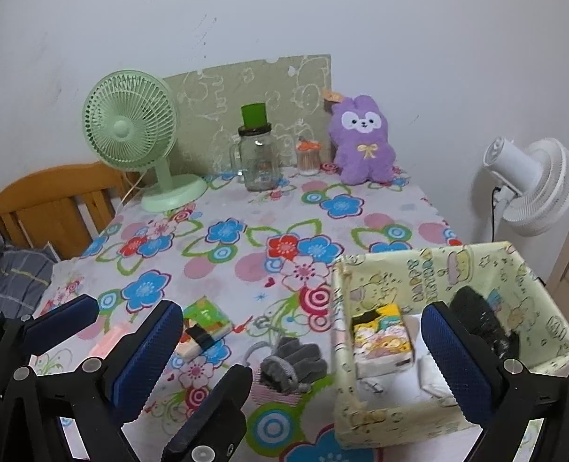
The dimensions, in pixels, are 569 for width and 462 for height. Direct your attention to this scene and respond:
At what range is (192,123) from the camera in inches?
26.87

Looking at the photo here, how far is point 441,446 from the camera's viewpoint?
171mm

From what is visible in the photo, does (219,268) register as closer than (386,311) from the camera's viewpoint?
No

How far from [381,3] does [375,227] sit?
0.543 m

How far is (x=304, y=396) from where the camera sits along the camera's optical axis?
0.243 m

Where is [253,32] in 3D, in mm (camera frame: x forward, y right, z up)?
(558, -80, 462)

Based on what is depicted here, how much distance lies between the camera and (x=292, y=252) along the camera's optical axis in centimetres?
43.2

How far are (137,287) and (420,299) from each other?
0.389 metres

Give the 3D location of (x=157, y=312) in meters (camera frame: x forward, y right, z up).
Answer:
(0.101, -0.049, -0.031)

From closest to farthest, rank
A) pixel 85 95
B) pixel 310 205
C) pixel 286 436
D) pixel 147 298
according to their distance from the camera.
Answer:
1. pixel 286 436
2. pixel 147 298
3. pixel 310 205
4. pixel 85 95

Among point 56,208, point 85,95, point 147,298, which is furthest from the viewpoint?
point 56,208

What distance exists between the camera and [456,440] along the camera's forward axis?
0.170 metres

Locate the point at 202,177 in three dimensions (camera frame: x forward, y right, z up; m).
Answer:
(0.761, -0.225, 0.146)

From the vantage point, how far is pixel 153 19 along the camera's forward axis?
1.715 feet

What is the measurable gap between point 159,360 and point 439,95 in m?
0.799

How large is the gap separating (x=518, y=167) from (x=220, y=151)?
0.768 metres

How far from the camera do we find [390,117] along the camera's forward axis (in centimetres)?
66.1

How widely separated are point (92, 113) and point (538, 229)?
1036 mm

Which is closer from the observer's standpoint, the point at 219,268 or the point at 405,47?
the point at 219,268

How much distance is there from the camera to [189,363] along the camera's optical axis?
11.29 inches

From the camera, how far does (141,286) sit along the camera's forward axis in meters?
0.401

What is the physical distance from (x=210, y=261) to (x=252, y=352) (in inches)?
7.36

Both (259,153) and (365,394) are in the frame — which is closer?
(365,394)
